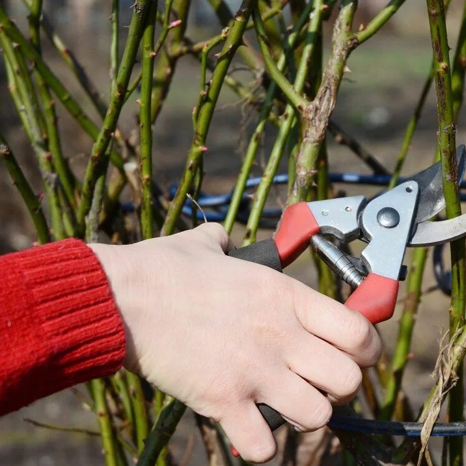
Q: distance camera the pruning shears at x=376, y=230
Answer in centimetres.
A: 55.4
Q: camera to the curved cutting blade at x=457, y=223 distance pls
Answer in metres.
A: 0.541
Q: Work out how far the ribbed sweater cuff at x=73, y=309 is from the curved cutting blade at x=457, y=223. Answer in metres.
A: 0.195
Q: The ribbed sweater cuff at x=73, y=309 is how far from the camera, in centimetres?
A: 47.0
